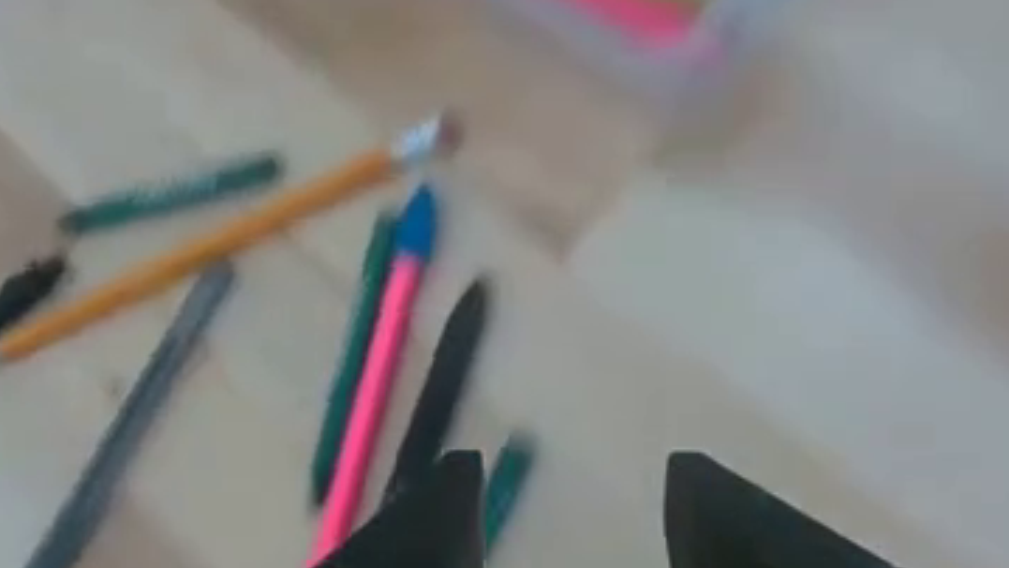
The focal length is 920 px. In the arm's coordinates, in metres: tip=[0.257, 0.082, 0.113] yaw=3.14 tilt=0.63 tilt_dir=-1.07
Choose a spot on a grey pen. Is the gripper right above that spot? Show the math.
Grey pen: pixel (66, 544)
Going straight down, the gripper lands at: (704, 491)
Error right in the image ≈ -0.201 m
Error up in the image ≈ -0.017 m
Image right, in the arm's axes = (cos(yaw), sin(yaw)) = (cos(3.14), sin(3.14)) = (-1.000, 0.002)
Image up, in the arm's axes = (-sin(yaw), cos(yaw)) = (-0.002, -1.000)
Move = error right × image right + error up × image up = -0.201 × (-1.000, 0.002) + (-0.017) × (-0.002, -1.000) = (0.201, 0.017) m
Goal = tip + move = (0.257, 0.082) + (0.201, 0.017) = (0.458, 0.099) m
Length of the move = √(0.201² + 0.017²) = 0.202 m
Lined up (within 0.02 m)? 0.202 ≥ 0.02, so no
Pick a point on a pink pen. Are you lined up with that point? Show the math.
Pink pen: pixel (414, 240)
Going straight down, the gripper lands at: (704, 491)
Error right in the image ≈ -0.079 m
Error up in the image ≈ 0.071 m
Image right, in the arm's axes = (cos(yaw), sin(yaw)) = (cos(3.14), sin(3.14)) = (-1.000, 0.002)
Image up, in the arm's axes = (-sin(yaw), cos(yaw)) = (-0.002, -1.000)
Move = error right × image right + error up × image up = -0.079 × (-1.000, 0.002) + 0.071 × (-0.002, -1.000) = (0.079, -0.071) m
Goal = tip + move = (0.257, 0.082) + (0.079, -0.071) = (0.336, 0.011) m
Length of the move = √(0.079² + (-0.071)²) = 0.106 m
Lined up (within 0.02 m)? 0.106 ≥ 0.02, so no
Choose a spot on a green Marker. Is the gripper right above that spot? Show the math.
Green Marker: pixel (251, 172)
Going straight down, the gripper lands at: (704, 491)
Error right in the image ≈ -0.140 m
Error up in the image ≈ 0.102 m
Image right, in the arm's axes = (cos(yaw), sin(yaw)) = (cos(3.14), sin(3.14)) = (-1.000, 0.002)
Image up, in the arm's axes = (-sin(yaw), cos(yaw)) = (-0.002, -1.000)
Move = error right × image right + error up × image up = -0.140 × (-1.000, 0.002) + 0.102 × (-0.002, -1.000) = (0.140, -0.102) m
Goal = tip + move = (0.257, 0.082) + (0.140, -0.102) = (0.397, -0.020) m
Length of the move = √(0.140² + (-0.102)²) = 0.173 m
Lined up (within 0.02 m)? 0.173 ≥ 0.02, so no
